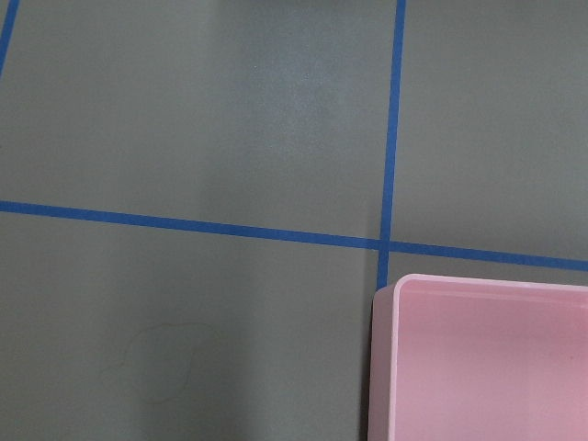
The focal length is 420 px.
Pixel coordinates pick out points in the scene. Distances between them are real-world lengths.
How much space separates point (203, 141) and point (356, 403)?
0.288 meters

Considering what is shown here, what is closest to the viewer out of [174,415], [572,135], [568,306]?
[174,415]

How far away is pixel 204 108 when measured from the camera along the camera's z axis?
0.426 metres

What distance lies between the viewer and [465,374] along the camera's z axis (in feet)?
1.294

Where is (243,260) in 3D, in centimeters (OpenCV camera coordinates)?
(-4.9, 3.9, 40.4)

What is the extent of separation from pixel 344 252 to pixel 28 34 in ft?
1.277

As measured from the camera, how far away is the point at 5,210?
0.401m

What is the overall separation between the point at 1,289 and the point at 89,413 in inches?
5.50

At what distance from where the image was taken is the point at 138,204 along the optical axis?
0.408 meters

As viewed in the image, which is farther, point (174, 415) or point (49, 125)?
point (49, 125)

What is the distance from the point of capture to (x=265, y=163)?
420mm

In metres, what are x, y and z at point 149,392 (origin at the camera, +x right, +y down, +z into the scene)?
(-0.131, 0.156, 0.381)

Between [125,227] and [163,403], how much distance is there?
16.5cm

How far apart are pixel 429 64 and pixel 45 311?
0.448 m

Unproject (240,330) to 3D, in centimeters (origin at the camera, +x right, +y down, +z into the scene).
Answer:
(-5.1, 10.3, 39.4)

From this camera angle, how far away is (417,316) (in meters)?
0.401

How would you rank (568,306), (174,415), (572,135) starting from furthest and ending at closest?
(572,135) → (568,306) → (174,415)

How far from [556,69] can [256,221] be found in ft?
1.173

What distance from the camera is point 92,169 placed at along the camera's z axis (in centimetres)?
41.1

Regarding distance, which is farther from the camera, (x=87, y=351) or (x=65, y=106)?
(x=65, y=106)

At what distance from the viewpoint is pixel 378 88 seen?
17.26 inches

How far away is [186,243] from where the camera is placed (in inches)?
15.91

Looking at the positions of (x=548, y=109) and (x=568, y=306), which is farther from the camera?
(x=548, y=109)
